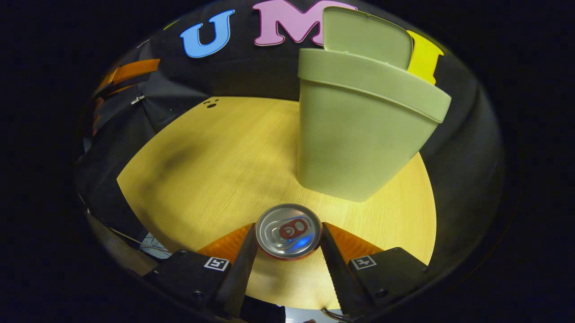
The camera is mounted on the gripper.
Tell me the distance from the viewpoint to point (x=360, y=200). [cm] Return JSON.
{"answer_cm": 25.9}
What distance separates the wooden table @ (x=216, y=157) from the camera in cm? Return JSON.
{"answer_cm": 35.5}
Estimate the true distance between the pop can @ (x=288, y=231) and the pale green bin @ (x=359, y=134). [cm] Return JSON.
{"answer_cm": 14.2}
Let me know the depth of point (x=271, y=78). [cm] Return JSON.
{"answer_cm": 50.2}
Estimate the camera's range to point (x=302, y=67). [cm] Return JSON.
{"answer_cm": 12.0}
